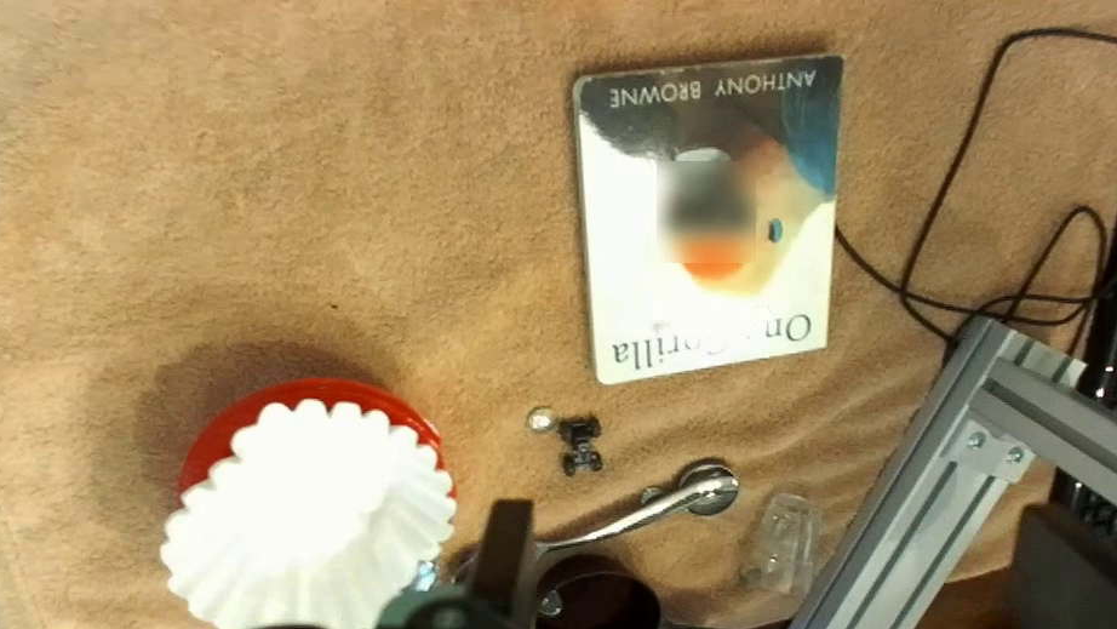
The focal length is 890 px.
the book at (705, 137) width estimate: 159 mm
